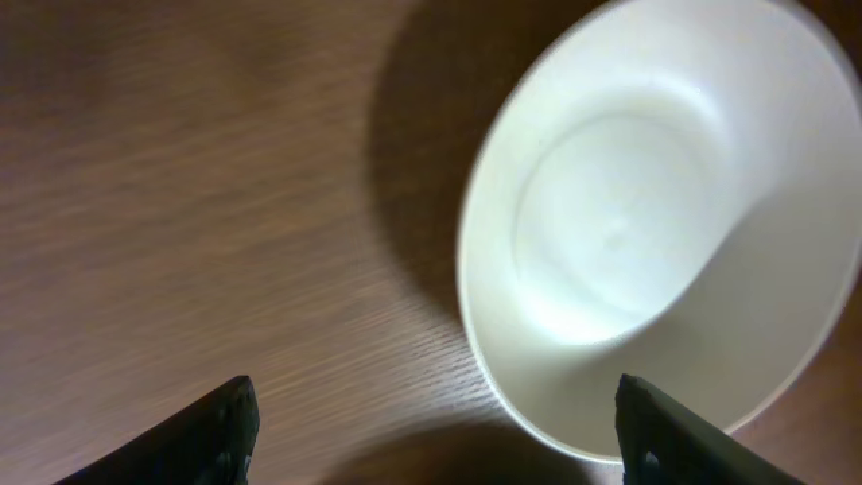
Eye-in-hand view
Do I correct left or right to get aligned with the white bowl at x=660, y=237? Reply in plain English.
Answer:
The white bowl at x=660, y=237 is positioned to the gripper's right.
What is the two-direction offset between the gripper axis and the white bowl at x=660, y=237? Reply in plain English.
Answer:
The alignment correction needed for the white bowl at x=660, y=237 in the tool frame is 12.2 cm to the right and 2.2 cm down.
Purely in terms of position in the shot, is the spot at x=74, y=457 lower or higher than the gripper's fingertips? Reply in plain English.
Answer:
The spot at x=74, y=457 is lower in the shot.
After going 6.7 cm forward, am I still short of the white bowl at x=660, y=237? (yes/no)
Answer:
Yes.
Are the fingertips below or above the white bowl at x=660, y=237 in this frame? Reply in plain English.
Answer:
In the frame, the fingertips are below the white bowl at x=660, y=237.
